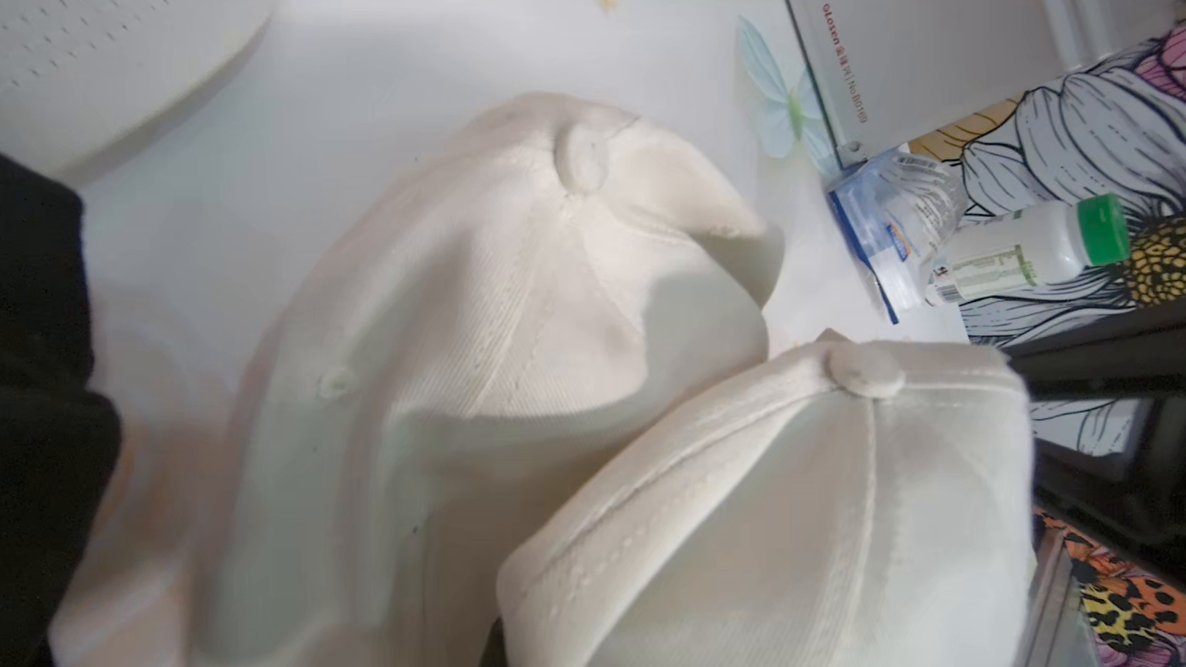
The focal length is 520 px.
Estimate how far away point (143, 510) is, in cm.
13.1
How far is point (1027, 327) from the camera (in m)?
0.470
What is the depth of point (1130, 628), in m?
0.494
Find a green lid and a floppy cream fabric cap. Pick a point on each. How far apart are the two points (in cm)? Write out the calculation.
Green lid: at (1101, 217), depth ≈ 31.0 cm
Floppy cream fabric cap: at (541, 294), depth ≈ 10.4 cm
Gap across the image ≈ 34.7 cm
Depth gap = 31.0 − 10.4 = 20.6 cm
Straight-line distance = √(gap across the image² + depth gap²) = √(34.7² + 20.6²) = 40.4 cm
